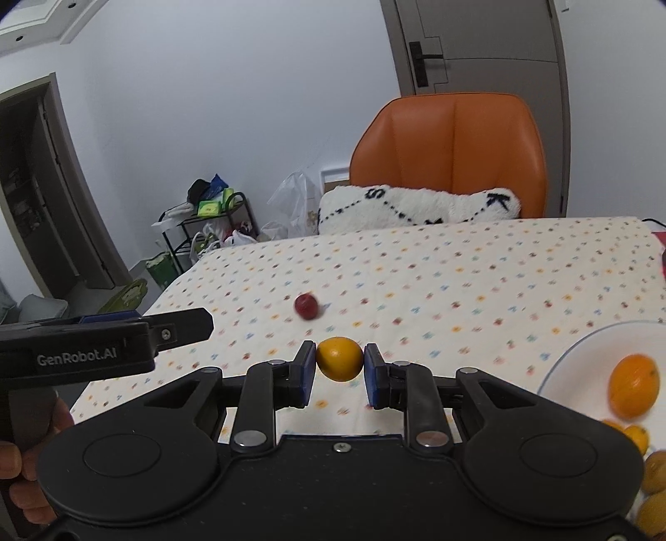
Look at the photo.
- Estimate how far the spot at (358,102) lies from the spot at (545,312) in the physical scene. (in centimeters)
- 144.3 cm
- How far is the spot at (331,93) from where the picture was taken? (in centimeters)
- 135.9 cm
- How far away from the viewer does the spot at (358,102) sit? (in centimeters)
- 136.7 cm
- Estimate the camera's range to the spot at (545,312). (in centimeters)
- 22.7 cm
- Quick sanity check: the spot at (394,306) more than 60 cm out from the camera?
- no
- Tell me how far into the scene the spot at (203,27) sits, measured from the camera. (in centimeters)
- 119.8 cm
